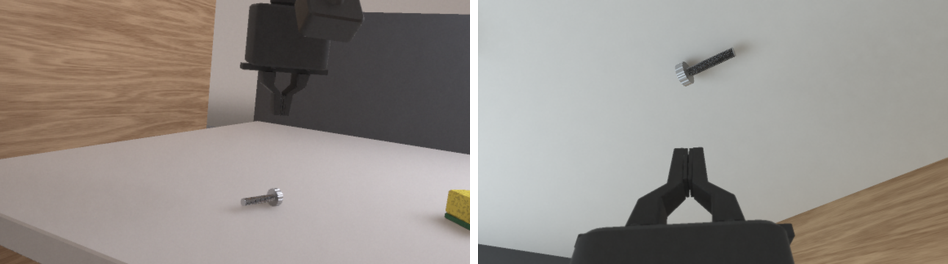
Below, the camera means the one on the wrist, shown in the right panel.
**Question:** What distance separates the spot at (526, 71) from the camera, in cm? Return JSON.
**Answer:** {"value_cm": 20.8}

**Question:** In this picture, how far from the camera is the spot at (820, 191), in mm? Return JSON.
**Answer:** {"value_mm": 387}

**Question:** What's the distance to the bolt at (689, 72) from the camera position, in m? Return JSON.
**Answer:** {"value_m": 0.199}

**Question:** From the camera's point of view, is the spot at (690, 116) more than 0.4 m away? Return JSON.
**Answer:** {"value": false}

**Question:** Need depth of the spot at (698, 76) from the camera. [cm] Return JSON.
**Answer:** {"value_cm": 21.8}

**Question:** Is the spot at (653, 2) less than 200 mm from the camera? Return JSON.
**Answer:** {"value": true}

